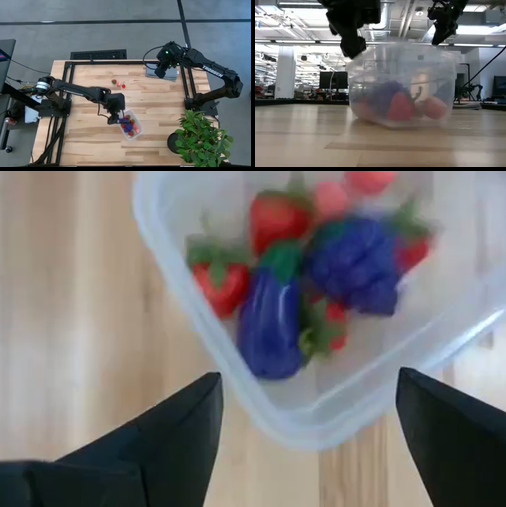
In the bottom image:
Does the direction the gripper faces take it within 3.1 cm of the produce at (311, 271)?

Yes

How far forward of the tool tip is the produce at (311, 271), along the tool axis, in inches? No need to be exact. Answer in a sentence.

Depth-wise, along the approach, the produce at (311, 271) lies in front of the fingers by 4 in.

